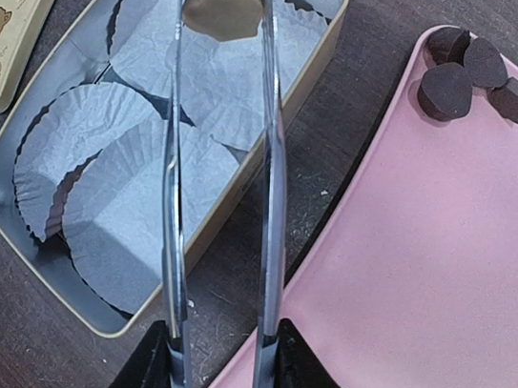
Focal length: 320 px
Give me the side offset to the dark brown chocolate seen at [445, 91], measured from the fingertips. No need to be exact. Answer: Right by 5 in
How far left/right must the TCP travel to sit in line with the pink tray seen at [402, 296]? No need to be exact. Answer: Right by 4 in
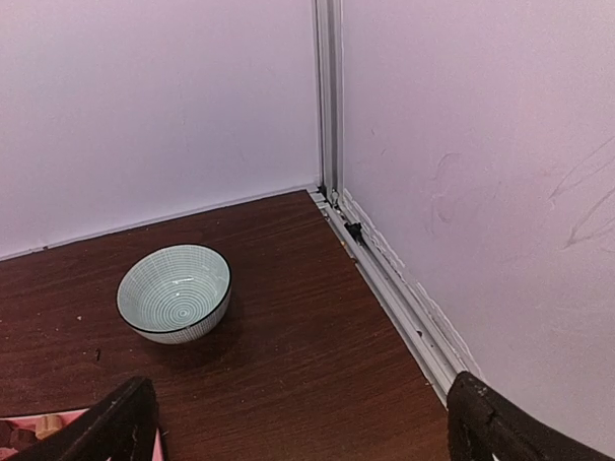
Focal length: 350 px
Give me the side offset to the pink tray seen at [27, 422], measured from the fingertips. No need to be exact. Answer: Left by 10 in
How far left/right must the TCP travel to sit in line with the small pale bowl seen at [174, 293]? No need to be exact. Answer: Left by 5 in
